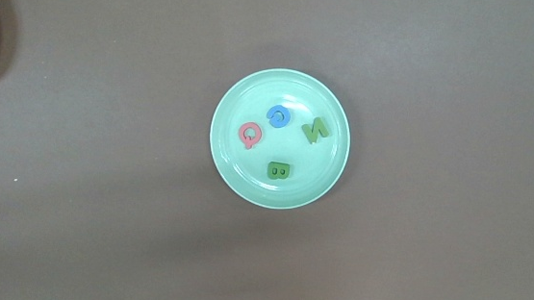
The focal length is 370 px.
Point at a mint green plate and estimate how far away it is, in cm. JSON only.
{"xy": [280, 131], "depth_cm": 54.4}
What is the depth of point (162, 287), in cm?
61.3
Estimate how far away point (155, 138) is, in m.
0.56
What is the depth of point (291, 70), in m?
0.50
